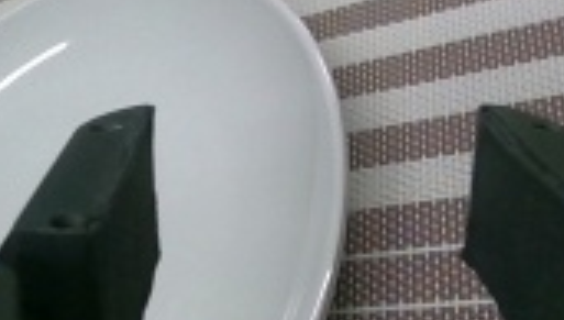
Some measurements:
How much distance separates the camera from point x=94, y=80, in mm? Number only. 237
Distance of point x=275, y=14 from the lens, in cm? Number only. 19.5
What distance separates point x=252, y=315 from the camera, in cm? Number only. 17.0
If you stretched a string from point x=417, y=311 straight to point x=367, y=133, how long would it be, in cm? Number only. 4.9
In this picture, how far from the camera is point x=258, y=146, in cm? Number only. 19.2
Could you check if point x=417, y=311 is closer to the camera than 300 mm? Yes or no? yes
